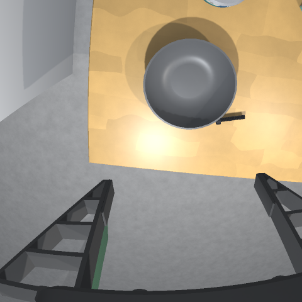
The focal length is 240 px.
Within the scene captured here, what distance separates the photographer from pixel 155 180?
1.548 meters

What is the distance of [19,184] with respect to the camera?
163.0 centimetres

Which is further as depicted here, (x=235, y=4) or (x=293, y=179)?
(x=293, y=179)

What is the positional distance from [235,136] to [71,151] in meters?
1.223

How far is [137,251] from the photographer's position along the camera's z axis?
6.299ft

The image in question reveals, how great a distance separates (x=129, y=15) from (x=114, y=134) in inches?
8.44

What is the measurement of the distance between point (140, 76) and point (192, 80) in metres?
0.088

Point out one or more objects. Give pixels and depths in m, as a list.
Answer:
- bowl (190, 83): 0.394 m
- bolt (230, 119): 0.414 m

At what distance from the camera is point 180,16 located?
0.344 meters

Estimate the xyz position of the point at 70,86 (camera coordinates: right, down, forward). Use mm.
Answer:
(-447, -355, 1270)

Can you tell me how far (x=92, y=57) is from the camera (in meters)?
0.382

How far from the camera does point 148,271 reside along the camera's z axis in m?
2.070

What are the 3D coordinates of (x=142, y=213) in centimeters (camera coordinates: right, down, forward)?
(-6.7, 44.5, 169.6)

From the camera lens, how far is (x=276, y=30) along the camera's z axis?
340 millimetres

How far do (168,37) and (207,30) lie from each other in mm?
65

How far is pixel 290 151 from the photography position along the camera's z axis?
451mm
